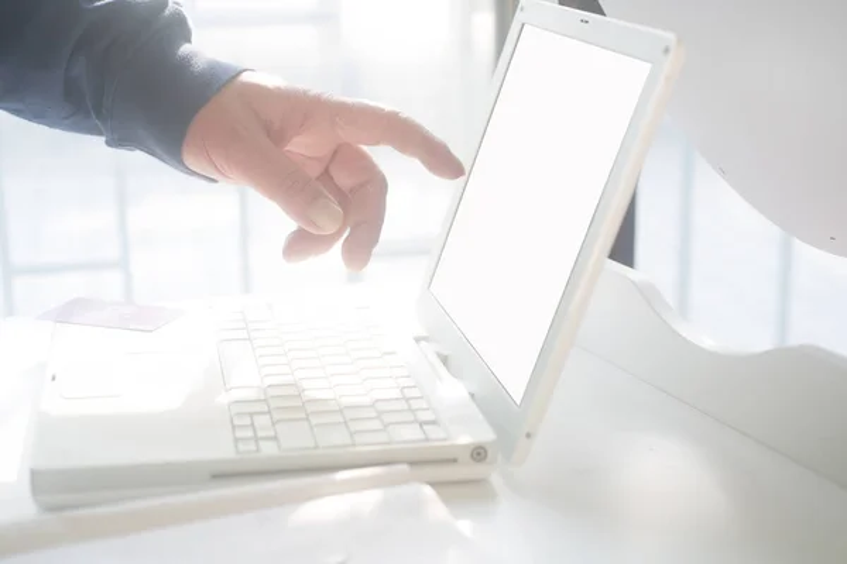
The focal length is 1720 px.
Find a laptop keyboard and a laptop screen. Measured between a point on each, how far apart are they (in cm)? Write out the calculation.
Laptop keyboard: pixel (316, 384), depth ≈ 90.0 cm
Laptop screen: pixel (532, 195), depth ≈ 90.2 cm
Gap in the image plane ≈ 15.0 cm
Depth gap = 90.2 − 90.0 = 0.2 cm
Total distance = √(gap in the image plane² + depth gap²) = √(15.0² + 0.2²) = 15.0 cm
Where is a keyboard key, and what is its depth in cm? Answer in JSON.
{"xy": [237, 364], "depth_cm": 93.4}
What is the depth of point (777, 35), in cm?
89.3
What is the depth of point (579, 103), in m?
0.874
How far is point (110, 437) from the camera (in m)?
0.831
